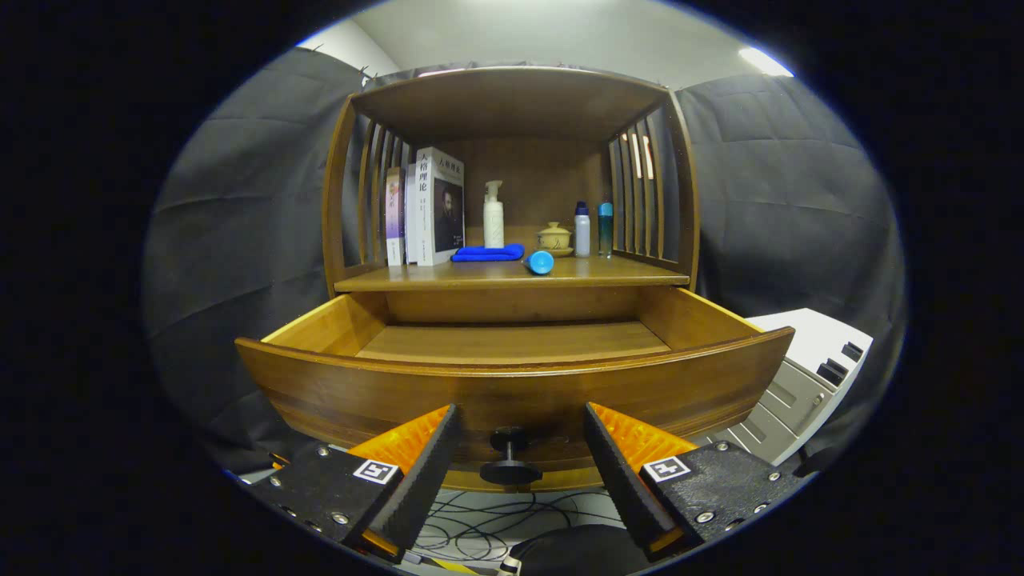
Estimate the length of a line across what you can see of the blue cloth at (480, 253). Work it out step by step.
Physical size ≈ 13.8 cm
Opposite edges: (455, 254), (524, 252)
Size in the image = √((524 - 455)² + (254 - 252)²) = 69 px
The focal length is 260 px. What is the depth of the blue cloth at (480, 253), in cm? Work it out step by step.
Depth = focal length · physical size / size in the image = 260 · 13.8 / 69 = 52.0 cm
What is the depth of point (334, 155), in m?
0.26
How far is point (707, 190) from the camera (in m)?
0.91
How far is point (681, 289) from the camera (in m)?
0.33
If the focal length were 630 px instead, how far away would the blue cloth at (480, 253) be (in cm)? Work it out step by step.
Depth = focal length · physical size / size in the image = 630 · 13.8 / 69 = 126.0 cm
